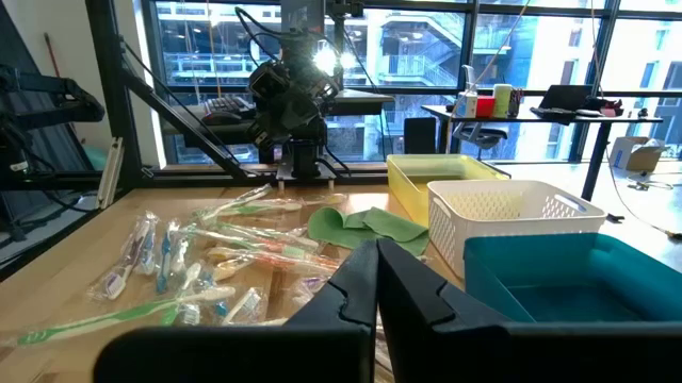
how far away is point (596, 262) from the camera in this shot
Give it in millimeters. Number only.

405

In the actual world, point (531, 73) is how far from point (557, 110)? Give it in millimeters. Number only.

1283

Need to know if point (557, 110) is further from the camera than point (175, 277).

yes

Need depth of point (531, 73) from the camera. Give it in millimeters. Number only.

3543

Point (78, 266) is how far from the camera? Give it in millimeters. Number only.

429

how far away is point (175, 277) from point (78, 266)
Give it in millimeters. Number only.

154

